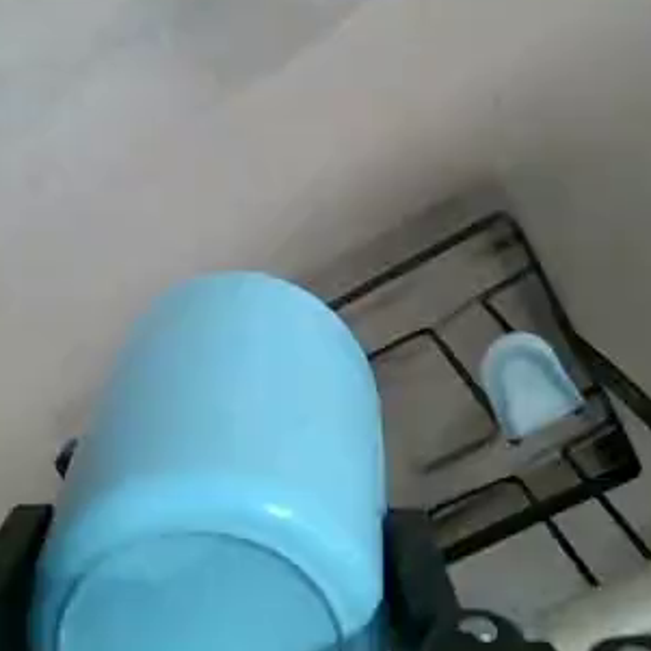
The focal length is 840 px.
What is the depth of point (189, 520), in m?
0.115
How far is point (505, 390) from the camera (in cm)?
20.9
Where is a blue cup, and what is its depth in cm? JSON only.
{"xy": [208, 598], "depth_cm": 11.6}
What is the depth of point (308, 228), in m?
0.361
